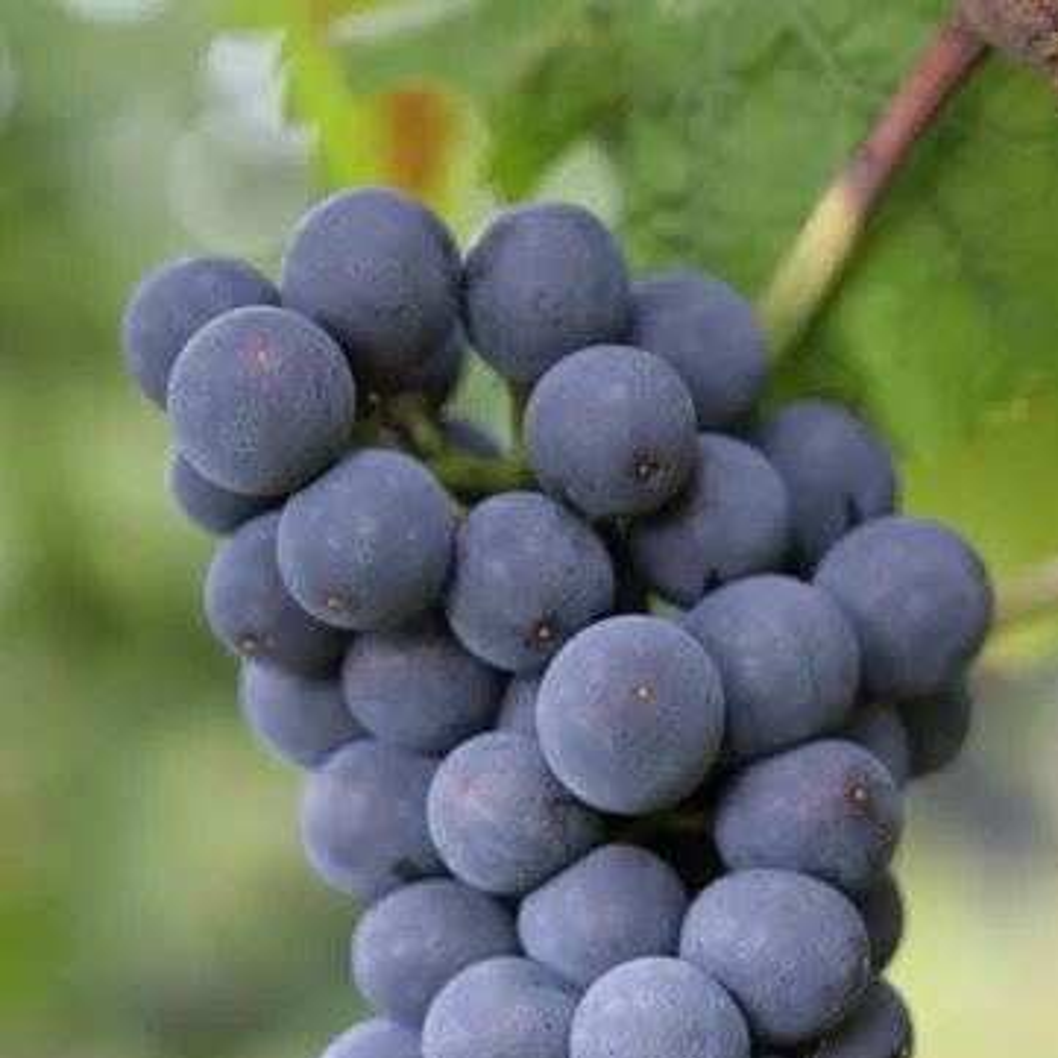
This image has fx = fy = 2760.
gripper aperture needed for the grape stem @ (866, 186)?

roughly 0.4 cm

Is the width of the blue grape @ (376, 279) above 3 cm? (yes/no)

no

Give me the range from the camera to the blue grape @ (376, 279).

roughly 23.2 cm

How far is the blue grape @ (376, 279) from the grape bunch @ (558, 857)?

roughly 5.1 cm

